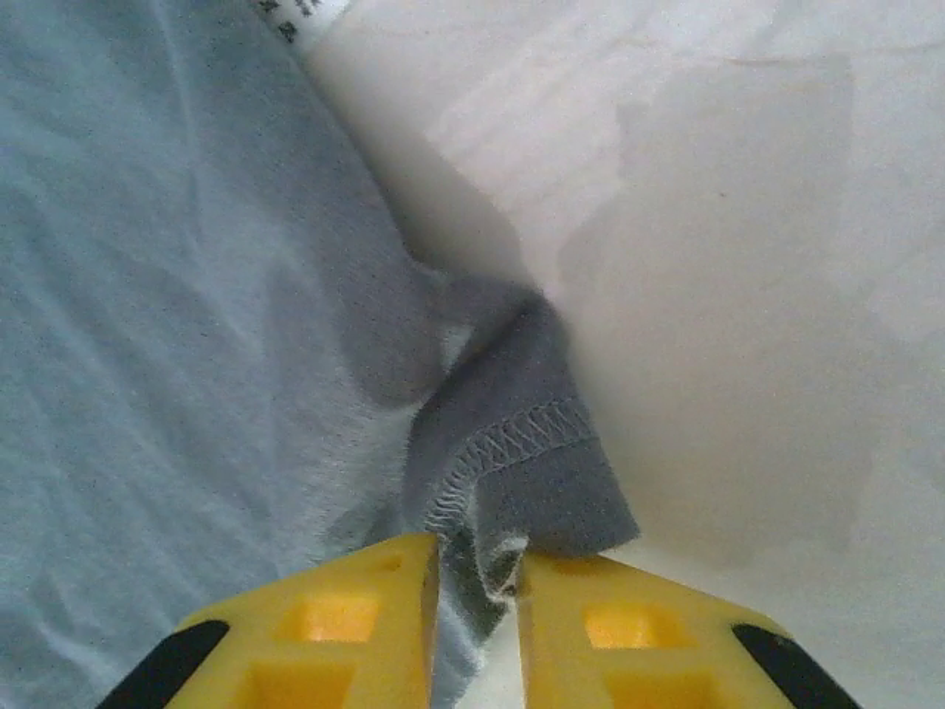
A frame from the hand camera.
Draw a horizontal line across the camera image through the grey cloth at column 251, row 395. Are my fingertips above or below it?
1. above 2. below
2.
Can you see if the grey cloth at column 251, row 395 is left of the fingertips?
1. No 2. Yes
2.
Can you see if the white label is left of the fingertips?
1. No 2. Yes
2.
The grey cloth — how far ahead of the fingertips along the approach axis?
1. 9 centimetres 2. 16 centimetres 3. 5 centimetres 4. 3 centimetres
4.
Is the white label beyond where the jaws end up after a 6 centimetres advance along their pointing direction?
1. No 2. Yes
1.
